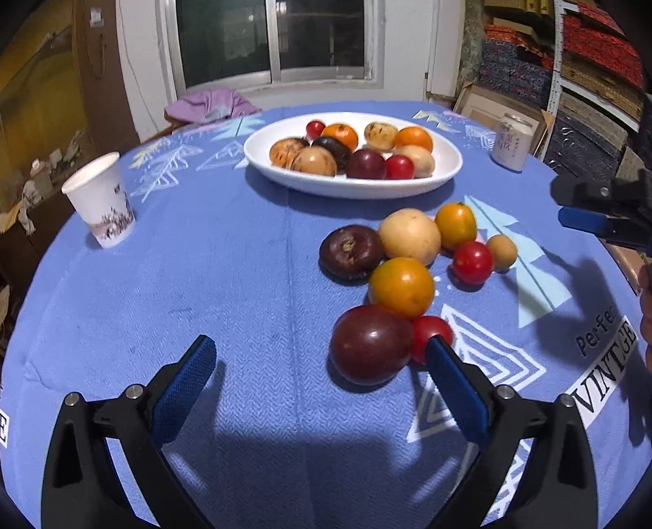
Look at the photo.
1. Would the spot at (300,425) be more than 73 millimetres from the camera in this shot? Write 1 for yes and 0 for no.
1
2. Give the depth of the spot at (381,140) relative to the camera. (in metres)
It's roughly 0.286 metres from the lens.
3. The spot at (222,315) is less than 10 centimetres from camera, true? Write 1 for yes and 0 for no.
0
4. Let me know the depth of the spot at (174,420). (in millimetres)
Estimated at 64 millimetres.
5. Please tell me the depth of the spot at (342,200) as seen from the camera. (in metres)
Approximately 0.236 metres.
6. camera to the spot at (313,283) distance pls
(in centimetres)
It's roughly 16.9 centimetres from the lens.
